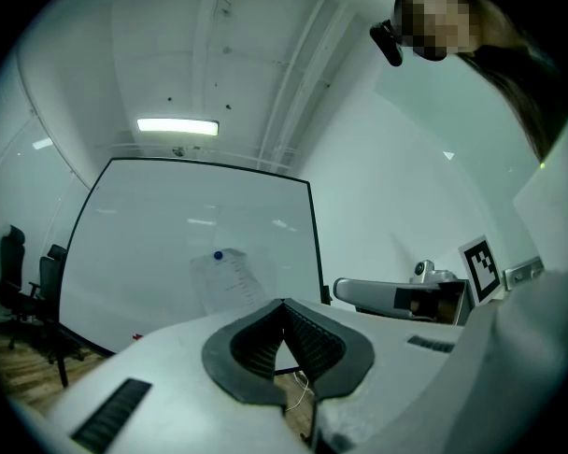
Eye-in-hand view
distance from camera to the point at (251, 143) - 247.6 cm.
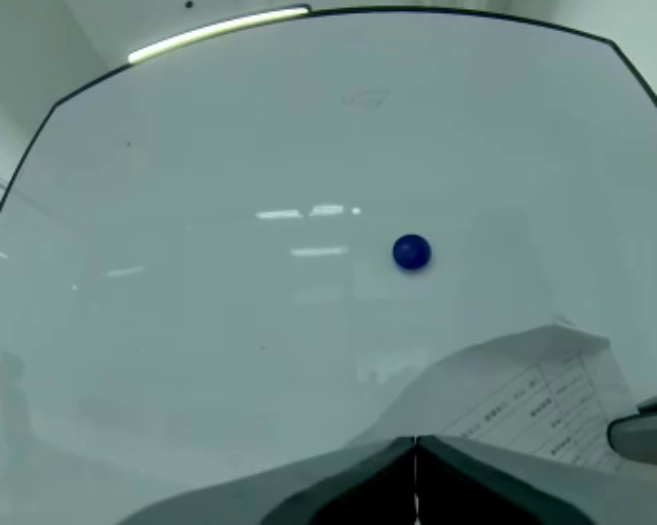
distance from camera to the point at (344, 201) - 24.9 cm.
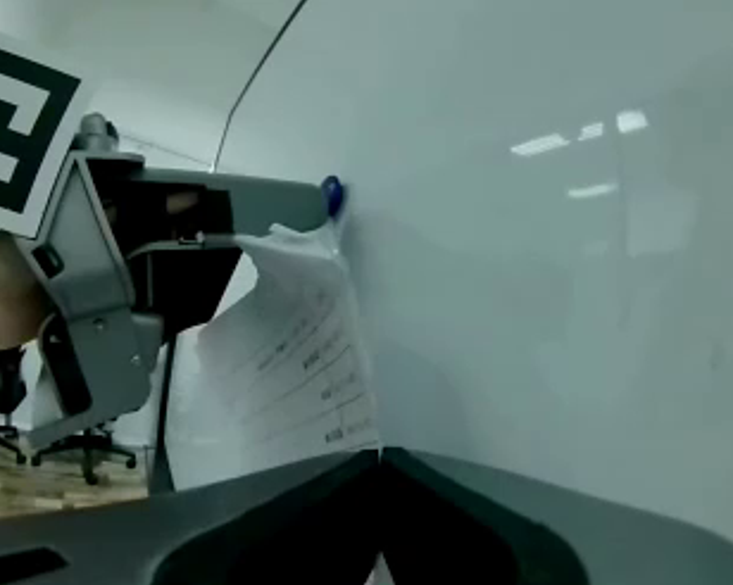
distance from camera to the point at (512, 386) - 10.1 cm.
